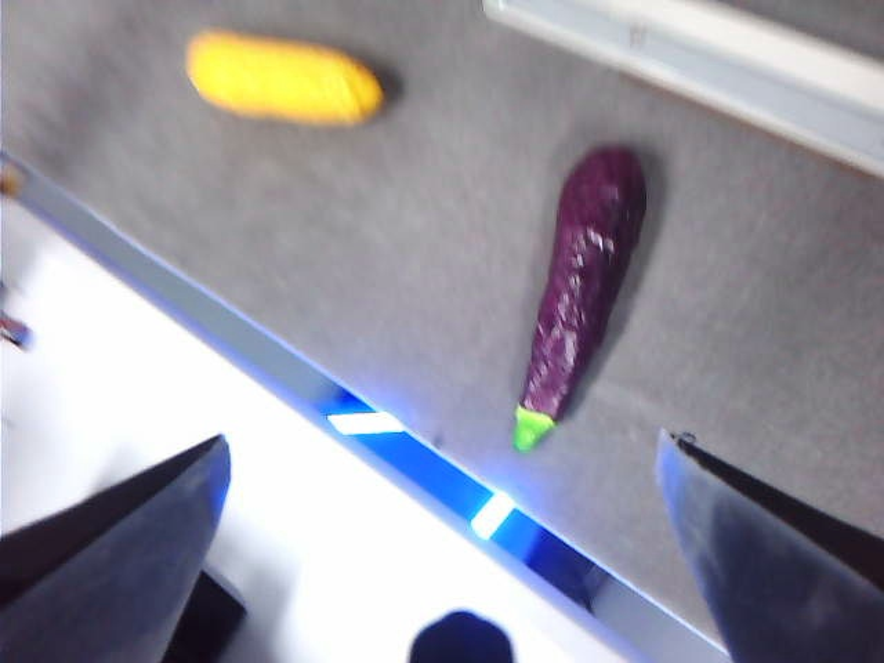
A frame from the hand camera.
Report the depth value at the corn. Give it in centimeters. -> 36.5 cm.
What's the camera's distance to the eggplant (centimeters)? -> 31.2 cm.
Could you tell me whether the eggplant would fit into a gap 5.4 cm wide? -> Yes.
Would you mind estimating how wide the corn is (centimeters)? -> 4.4 cm.
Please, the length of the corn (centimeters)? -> 12.9 cm.
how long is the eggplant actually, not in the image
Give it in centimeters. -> 14.5 cm.
